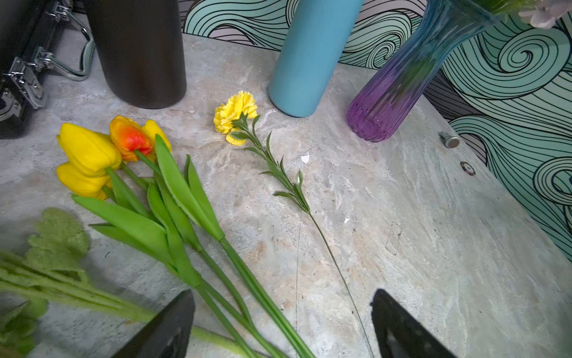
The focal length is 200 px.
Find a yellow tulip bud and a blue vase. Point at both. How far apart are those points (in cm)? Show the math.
Yellow tulip bud: pixel (84, 185), depth ≈ 18.7 cm
Blue vase: pixel (324, 19), depth ≈ 26.5 cm
Offset across the image ≈ 31.6 cm
Depth offset = 26.5 − 18.7 = 7.8 cm
Distance = √(offset across the image² + depth offset²) = √(31.6² + 7.8²) = 32.5 cm
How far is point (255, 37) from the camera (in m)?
0.499
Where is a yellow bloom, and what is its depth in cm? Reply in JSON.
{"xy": [92, 153], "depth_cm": 17.4}
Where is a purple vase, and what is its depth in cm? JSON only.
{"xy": [455, 20], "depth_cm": 26.2}
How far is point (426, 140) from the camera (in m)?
0.513
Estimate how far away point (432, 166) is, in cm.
46.0
